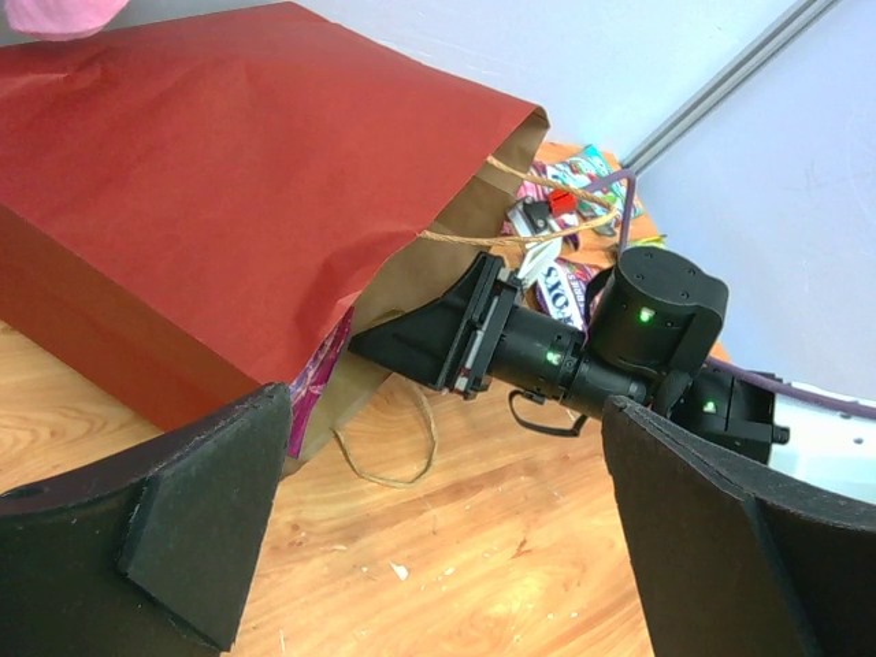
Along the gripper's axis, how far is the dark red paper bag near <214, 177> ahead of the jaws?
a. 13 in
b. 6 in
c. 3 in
b
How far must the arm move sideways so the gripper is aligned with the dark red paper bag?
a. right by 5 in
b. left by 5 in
b
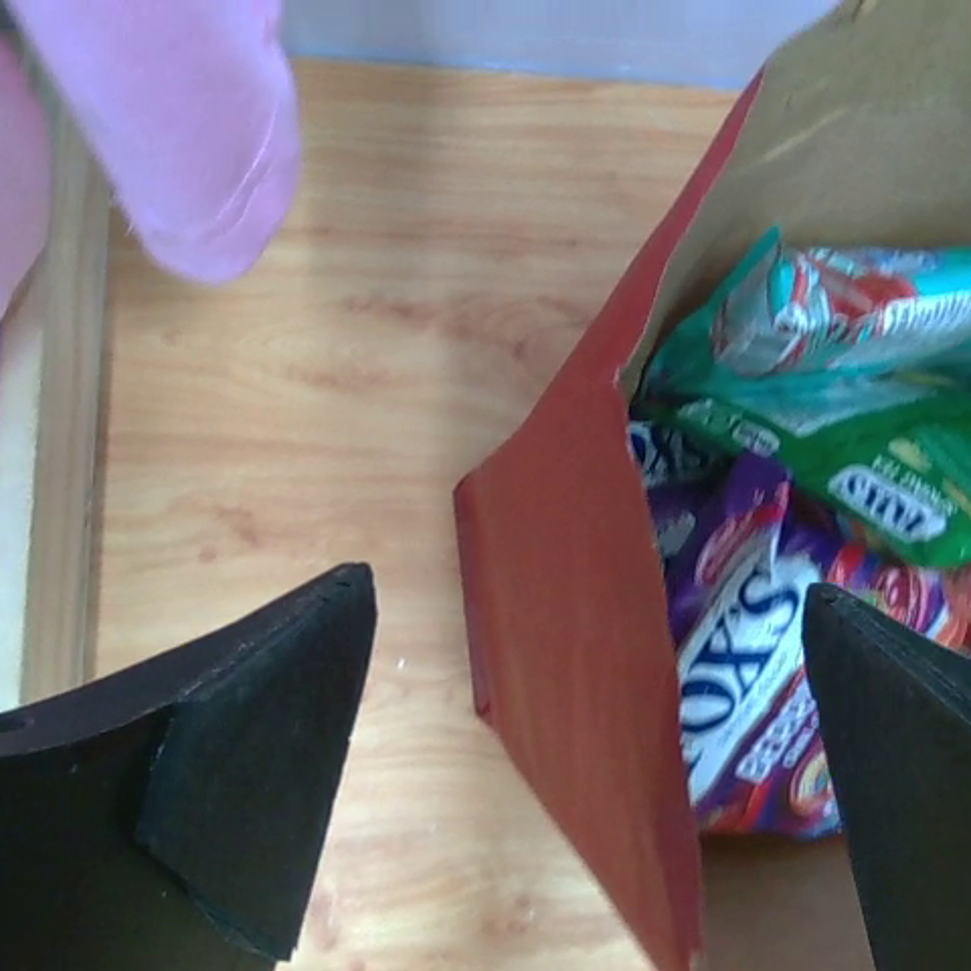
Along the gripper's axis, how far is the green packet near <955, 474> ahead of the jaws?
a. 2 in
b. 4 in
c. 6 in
b
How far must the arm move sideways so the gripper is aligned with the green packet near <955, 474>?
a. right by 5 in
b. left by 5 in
a
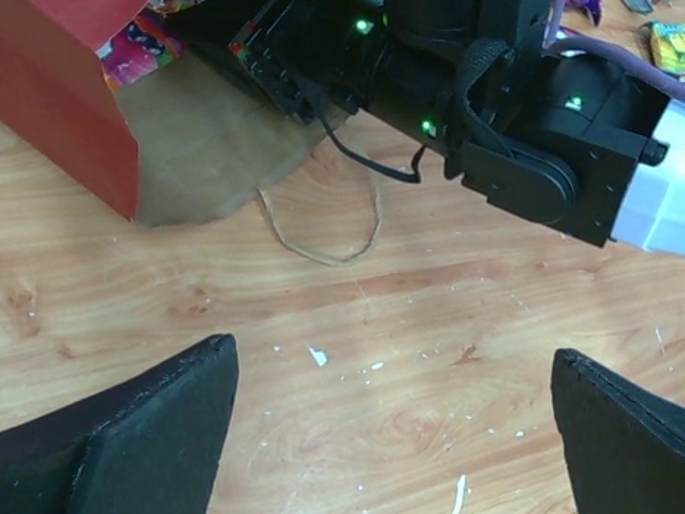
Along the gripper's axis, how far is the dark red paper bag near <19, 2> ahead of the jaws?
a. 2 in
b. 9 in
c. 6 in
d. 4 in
d
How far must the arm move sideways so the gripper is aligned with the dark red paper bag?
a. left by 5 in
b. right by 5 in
a
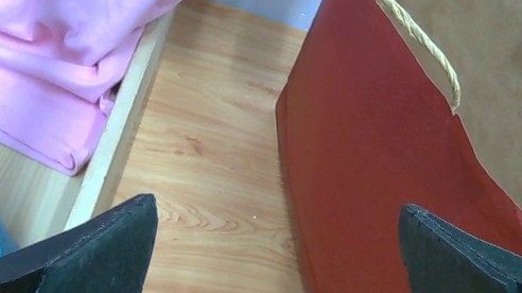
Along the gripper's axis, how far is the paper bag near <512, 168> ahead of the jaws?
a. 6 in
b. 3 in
a
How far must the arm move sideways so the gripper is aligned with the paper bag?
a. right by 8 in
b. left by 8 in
a
